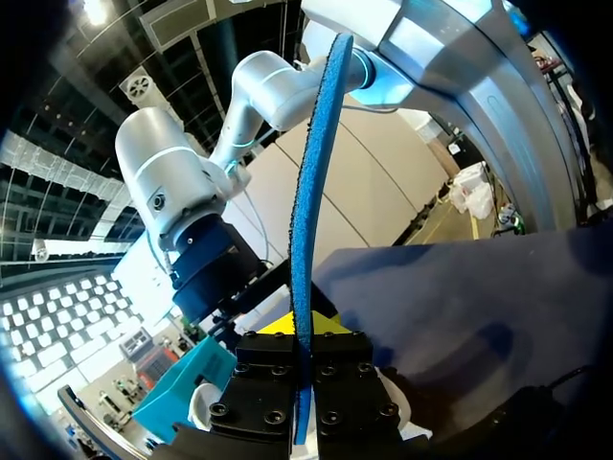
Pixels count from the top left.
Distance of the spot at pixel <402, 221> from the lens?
2.33 m.
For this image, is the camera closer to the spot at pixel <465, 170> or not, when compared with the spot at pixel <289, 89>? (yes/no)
No.
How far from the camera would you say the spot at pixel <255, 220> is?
2.22 m.
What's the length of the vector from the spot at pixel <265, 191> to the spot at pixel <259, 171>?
0.25 m.
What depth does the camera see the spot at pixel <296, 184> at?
2.19 m.
